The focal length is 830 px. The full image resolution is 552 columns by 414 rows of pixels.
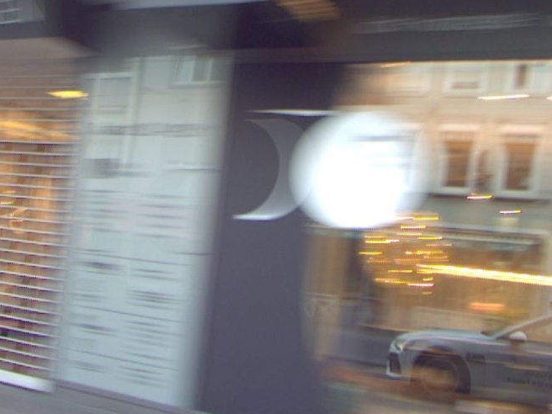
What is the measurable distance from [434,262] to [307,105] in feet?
15.5

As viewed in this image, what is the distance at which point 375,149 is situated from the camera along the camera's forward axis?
6292 millimetres

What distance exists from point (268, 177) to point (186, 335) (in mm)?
1416

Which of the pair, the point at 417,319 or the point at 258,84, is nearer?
the point at 258,84

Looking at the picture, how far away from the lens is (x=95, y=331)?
711 cm

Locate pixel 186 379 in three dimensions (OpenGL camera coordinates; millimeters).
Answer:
(-739, -1357, -6704)

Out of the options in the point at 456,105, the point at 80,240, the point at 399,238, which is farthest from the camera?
the point at 399,238

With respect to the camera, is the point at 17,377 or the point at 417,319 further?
the point at 417,319

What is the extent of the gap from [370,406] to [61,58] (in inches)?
185

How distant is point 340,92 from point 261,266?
1.41m

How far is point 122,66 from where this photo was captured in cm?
730

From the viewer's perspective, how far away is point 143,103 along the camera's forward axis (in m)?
7.16

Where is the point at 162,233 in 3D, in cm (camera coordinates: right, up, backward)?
(-96, -21, -694)

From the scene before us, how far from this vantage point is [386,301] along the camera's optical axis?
12.3 m

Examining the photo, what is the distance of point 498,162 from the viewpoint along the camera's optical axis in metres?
10.9

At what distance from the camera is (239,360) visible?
6531mm

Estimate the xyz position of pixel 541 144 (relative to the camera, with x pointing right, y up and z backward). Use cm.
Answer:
(272, 60, -908)

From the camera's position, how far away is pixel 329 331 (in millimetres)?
12101

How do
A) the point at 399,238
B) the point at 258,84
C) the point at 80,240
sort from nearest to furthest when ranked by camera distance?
the point at 258,84 < the point at 80,240 < the point at 399,238

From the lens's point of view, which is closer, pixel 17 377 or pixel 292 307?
pixel 292 307

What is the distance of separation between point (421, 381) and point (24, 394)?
6.42 metres

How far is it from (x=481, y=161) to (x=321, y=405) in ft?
18.4

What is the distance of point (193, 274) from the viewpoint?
22.2 feet
